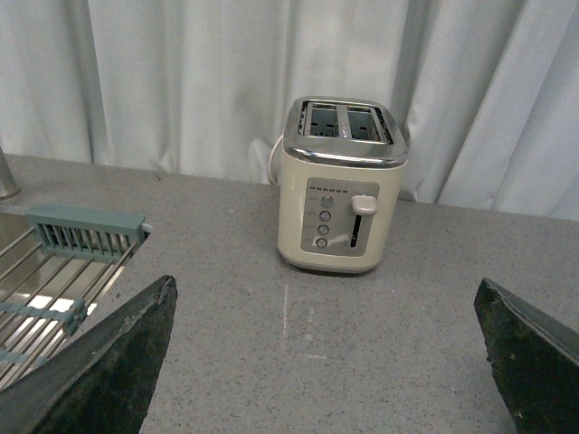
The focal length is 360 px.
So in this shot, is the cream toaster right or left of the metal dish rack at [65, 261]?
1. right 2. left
1
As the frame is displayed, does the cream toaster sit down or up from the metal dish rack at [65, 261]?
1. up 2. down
1
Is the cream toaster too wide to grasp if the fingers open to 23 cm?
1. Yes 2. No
2
